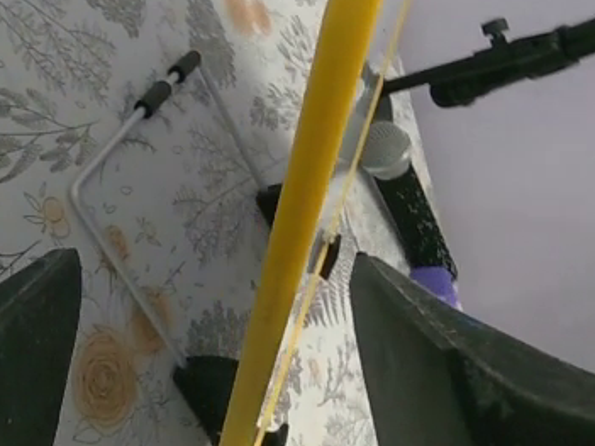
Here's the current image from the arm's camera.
what's the gap in depth from the surface at (116, 284) to the surface at (500, 16)
Approximately 632 mm.
In terms of distance from the camera, by what margin does the surface at (41, 33) exceed the surface at (268, 360)?
Roughly 147 mm farther from the camera.
Identify whichever of the surface at (414, 268) and the surface at (312, 46) lies farther from the camera.
The surface at (414, 268) lies farther out.
Quick one: depth of the surface at (38, 416)?
Around 117 mm.
